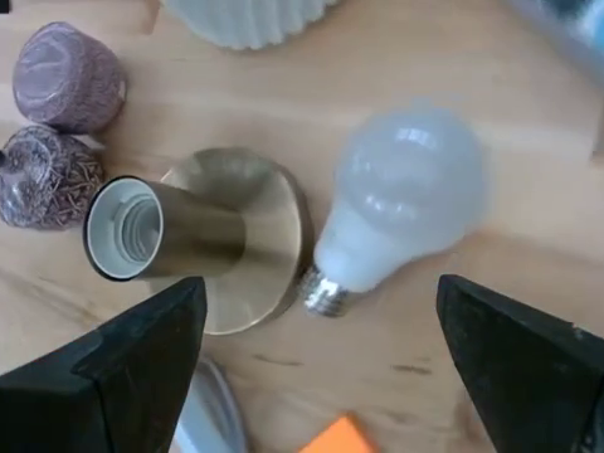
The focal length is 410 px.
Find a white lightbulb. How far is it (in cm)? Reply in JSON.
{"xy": [399, 200], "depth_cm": 14.2}
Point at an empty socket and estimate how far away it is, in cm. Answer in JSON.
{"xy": [127, 227], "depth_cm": 16.3}
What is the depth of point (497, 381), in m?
0.08
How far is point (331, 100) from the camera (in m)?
0.21
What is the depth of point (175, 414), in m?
0.09
